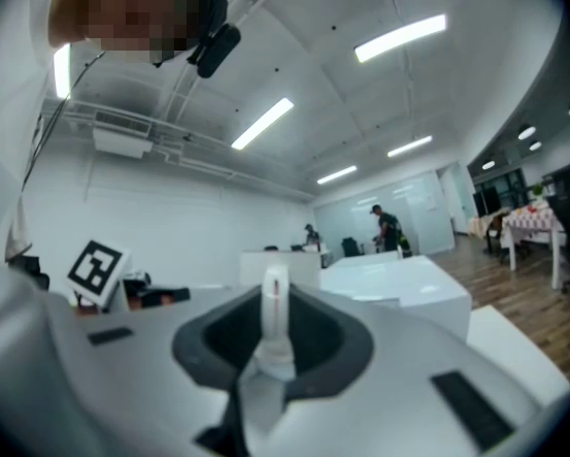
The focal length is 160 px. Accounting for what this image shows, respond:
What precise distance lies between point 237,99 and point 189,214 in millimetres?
2468

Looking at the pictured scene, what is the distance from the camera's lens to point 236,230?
11.854ft

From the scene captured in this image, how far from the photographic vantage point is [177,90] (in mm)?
1360

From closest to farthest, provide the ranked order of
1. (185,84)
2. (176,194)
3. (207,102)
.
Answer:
(185,84) < (207,102) < (176,194)

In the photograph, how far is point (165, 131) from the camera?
2.06 metres

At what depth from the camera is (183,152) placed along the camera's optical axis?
2634 mm

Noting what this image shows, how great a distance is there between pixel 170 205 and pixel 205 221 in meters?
0.80

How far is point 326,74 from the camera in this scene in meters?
1.94

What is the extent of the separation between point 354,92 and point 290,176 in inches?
130.05

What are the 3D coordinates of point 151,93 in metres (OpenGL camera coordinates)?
(-2.146, 2.119, -1.411)

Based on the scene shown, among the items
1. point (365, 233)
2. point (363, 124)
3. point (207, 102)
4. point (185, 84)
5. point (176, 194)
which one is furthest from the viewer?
point (365, 233)

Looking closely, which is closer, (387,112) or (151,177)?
(151,177)

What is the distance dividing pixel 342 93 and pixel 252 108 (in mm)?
1899

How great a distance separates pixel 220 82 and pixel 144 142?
62.89 inches

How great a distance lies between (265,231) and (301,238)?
5.237 feet

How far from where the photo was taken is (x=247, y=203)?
4.05 metres

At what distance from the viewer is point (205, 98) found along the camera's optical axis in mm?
2014

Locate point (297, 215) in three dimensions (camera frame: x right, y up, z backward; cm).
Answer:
(44.9, 47.9, -555.2)

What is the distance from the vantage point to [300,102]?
257.4cm

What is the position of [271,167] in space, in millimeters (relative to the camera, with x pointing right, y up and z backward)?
(-402, 1872, -4523)

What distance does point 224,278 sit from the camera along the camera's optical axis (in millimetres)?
3124

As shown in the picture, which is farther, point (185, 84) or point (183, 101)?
point (183, 101)
